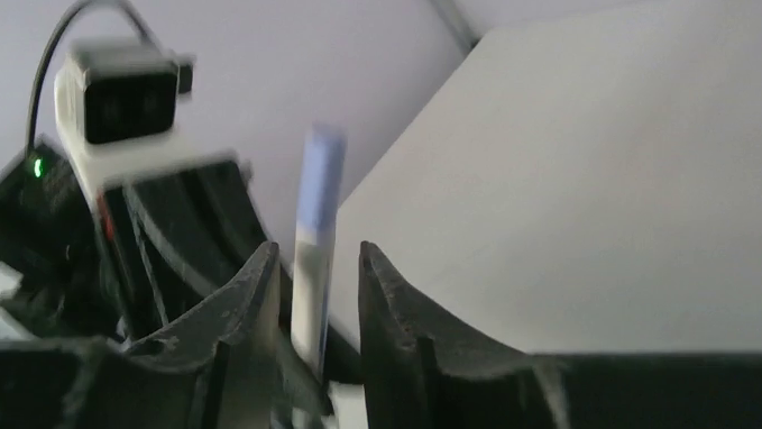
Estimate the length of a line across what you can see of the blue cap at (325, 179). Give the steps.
True span ~ 1.1 cm
Endpoints: (302, 176), (340, 181)
Span in pixels = sqrt((340 - 302)**2 + (181 - 176)**2) = 38 px
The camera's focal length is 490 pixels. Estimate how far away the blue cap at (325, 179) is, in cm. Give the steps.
Depth = focal length * true span / span in pixels = 490 * 1.1 / 38 = 14.2 cm
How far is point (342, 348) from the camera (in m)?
0.175
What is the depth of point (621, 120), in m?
0.532
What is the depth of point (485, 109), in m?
0.729
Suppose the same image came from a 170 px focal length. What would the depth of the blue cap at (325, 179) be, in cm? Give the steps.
Depth = focal length * true span / span in pixels = 170 * 1.1 / 38 = 4.9 cm
